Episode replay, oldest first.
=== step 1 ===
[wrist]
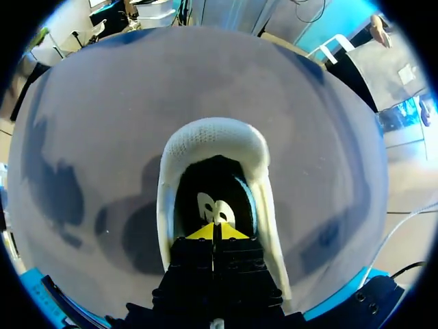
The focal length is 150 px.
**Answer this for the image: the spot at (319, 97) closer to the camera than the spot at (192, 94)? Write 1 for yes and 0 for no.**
0

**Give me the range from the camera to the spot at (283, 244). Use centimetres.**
approx. 17 centimeters

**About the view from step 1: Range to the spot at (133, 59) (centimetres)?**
approx. 17 centimeters

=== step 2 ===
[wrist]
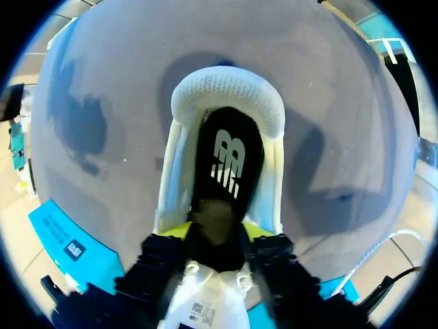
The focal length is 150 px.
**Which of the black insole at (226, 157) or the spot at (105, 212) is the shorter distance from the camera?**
the black insole at (226, 157)

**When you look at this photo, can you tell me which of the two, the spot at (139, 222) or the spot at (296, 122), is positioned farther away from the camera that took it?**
the spot at (139, 222)

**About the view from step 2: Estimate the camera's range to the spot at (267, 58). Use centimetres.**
approx. 13 centimeters

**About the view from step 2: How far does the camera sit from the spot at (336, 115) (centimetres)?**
approx. 14 centimeters

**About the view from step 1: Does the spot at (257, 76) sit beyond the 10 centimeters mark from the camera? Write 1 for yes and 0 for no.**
1

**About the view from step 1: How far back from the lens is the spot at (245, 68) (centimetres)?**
approx. 20 centimeters

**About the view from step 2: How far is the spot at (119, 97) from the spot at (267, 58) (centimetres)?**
approx. 20 centimeters

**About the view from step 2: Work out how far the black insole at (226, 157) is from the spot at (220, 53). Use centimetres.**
approx. 13 centimeters

